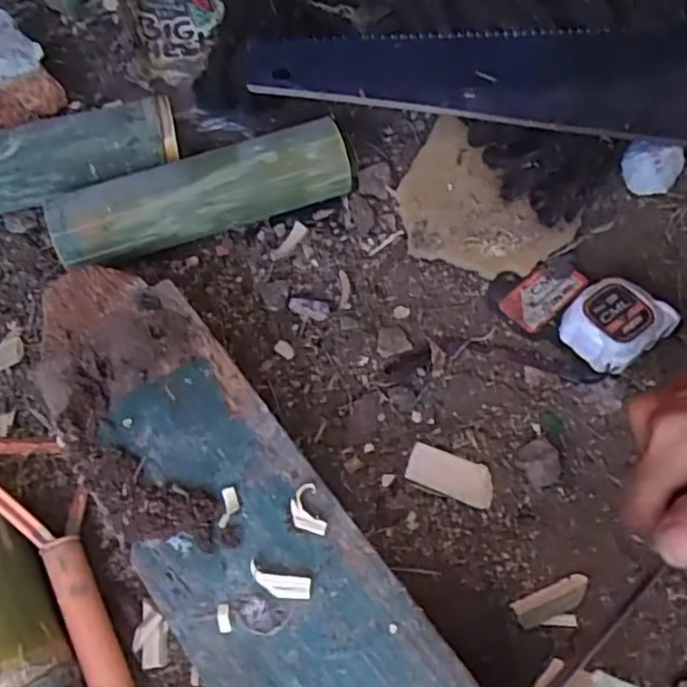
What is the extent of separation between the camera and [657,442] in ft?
0.960

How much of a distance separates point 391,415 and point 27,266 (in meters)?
0.311

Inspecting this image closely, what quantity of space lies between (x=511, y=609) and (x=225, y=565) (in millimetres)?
172

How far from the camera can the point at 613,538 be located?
1.357ft

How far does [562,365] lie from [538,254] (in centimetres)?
9.5

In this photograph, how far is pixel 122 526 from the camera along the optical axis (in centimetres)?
36.8

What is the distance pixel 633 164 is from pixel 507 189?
11.2cm

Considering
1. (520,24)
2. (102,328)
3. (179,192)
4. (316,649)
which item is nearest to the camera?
(316,649)

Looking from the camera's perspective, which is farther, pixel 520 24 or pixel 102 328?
pixel 520 24

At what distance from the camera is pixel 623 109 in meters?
0.524

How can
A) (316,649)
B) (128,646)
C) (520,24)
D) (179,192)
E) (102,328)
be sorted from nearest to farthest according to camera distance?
1. (316,649)
2. (128,646)
3. (102,328)
4. (179,192)
5. (520,24)

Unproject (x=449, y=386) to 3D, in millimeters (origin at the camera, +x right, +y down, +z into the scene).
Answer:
(76, 31, 466)

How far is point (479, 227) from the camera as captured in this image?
0.521 m

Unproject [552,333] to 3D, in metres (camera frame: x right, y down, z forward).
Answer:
(0.155, -0.008, 0.485)

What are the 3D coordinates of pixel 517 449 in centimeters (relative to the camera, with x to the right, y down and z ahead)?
(11.8, 7.2, 44.0)

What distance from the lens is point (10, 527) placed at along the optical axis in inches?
14.80

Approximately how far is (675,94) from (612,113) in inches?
2.35

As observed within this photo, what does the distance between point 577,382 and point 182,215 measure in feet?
1.015

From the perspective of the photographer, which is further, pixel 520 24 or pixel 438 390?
pixel 520 24

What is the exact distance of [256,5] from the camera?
56.2 centimetres

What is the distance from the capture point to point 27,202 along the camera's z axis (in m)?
0.511

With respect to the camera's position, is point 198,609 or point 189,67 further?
point 189,67

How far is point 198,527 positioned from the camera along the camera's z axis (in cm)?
35.9
